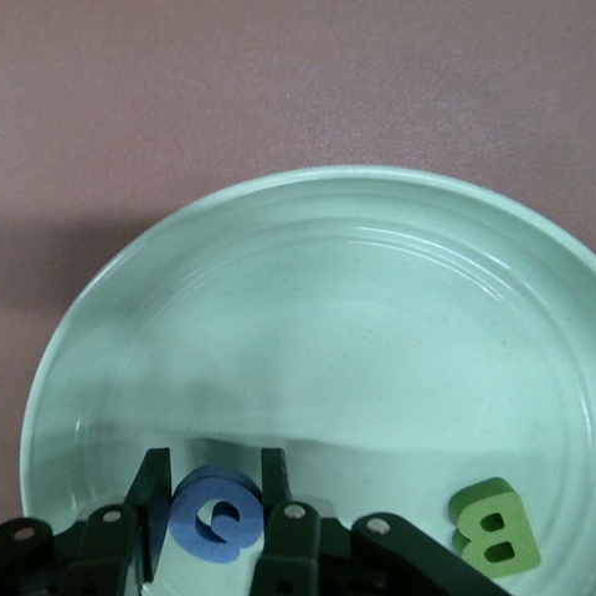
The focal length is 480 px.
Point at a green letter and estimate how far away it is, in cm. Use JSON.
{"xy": [496, 540], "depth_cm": 15.7}
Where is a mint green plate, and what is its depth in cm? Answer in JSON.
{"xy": [394, 325], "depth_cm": 15.4}
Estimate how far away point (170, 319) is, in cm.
15.7
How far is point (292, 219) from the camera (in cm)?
14.3
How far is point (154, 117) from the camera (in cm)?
15.1
